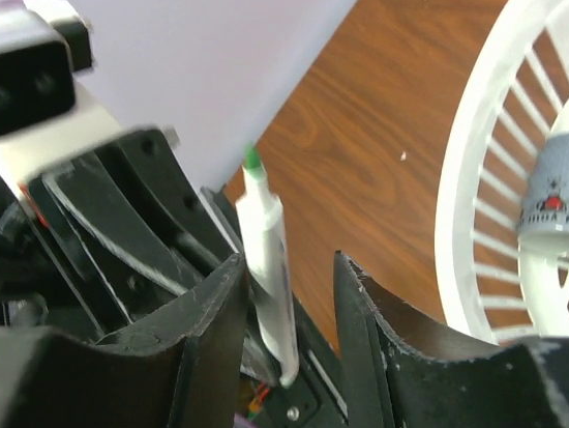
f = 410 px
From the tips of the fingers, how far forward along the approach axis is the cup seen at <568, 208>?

10.3 cm

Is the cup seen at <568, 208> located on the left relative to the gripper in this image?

no

